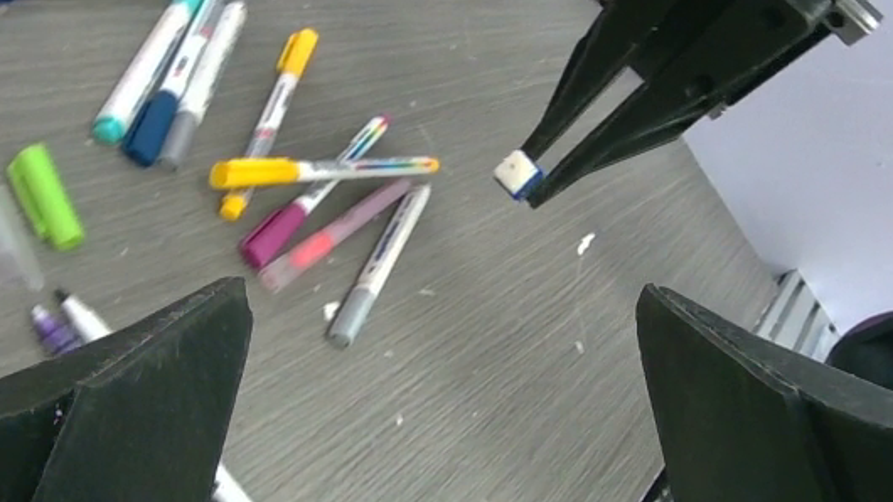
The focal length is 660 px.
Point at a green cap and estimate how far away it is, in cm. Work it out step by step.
Pixel: (34, 176)
Opposite edges: (22, 151), (66, 248)
Size in the image = √((66 − 22)² + (248 − 151)²) = 107 px
True size ≈ 4.2 cm
Depth = focal length × true size / size in the image = 660 × 4.2 / 107 = 25.9 cm
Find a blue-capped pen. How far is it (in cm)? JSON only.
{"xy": [142, 144], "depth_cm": 28.8}
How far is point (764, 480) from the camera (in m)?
0.090
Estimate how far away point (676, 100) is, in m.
0.230
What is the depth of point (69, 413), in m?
0.078
